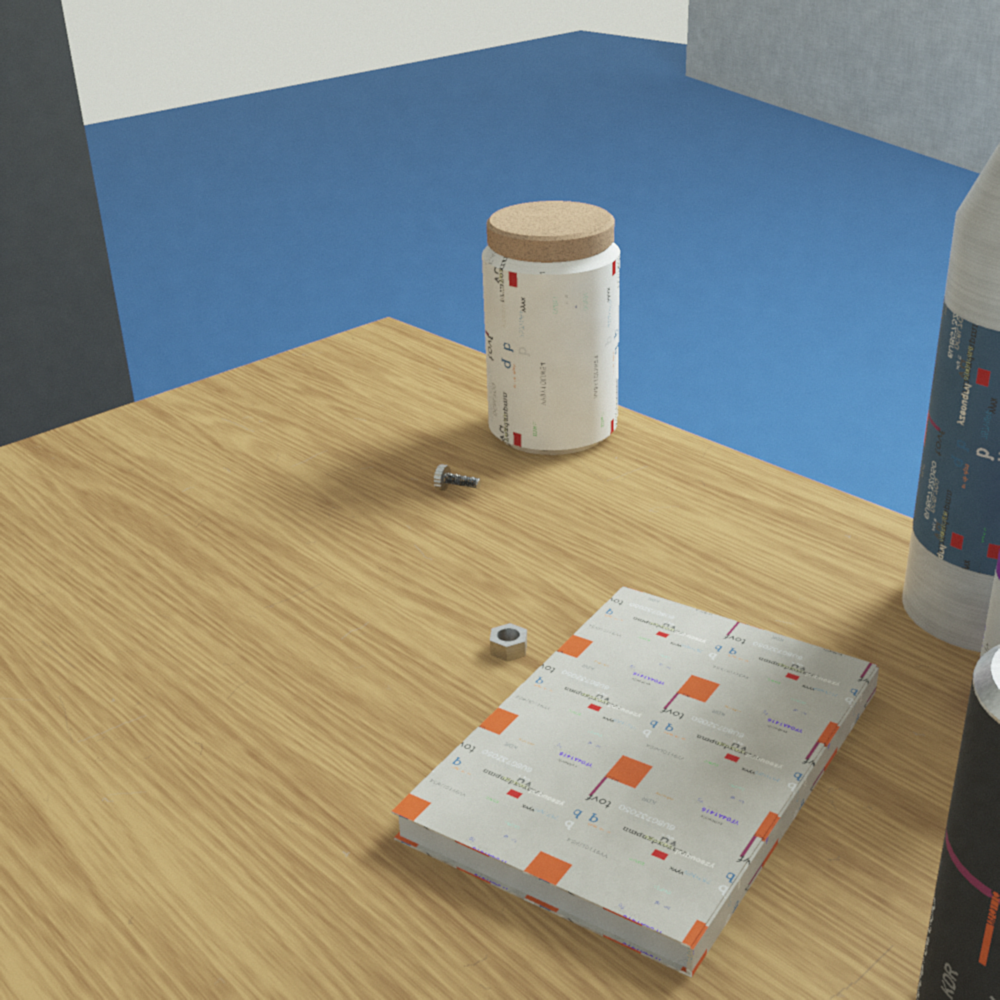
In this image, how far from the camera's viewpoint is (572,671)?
551mm

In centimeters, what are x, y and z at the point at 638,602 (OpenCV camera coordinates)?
(6.4, 4.7, 59.6)

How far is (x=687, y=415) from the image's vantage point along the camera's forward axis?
2459mm

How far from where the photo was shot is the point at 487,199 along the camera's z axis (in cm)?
381.2

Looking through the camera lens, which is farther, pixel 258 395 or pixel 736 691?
pixel 258 395

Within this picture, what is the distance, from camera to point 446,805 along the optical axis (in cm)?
48.1

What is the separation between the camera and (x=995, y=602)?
512 millimetres

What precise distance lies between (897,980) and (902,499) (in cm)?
181.4

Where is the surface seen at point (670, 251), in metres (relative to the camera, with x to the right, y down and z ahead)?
(0.439, -0.640, 3.331)

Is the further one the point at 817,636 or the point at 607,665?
the point at 817,636

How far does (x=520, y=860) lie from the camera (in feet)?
1.49

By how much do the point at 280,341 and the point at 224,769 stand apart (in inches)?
94.96

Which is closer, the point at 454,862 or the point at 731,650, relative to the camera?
the point at 454,862

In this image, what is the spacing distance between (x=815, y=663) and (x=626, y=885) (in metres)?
0.15

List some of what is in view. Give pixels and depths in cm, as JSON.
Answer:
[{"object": "book", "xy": [643, 772], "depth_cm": 49.3}, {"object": "jar", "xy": [551, 326], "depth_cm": 71.8}]

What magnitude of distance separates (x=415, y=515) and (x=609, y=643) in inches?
6.84

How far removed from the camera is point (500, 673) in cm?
57.5

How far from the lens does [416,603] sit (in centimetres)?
62.7
